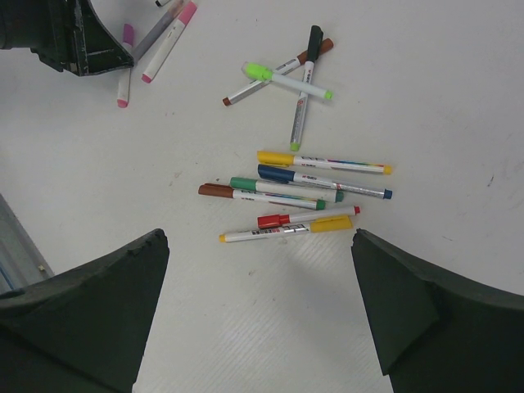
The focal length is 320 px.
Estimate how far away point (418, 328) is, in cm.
8.7
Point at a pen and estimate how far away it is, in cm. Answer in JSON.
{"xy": [273, 173], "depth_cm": 34.3}
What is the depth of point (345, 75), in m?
0.35
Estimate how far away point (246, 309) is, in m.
0.33
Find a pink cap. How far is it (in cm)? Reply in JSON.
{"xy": [188, 16], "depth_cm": 42.0}
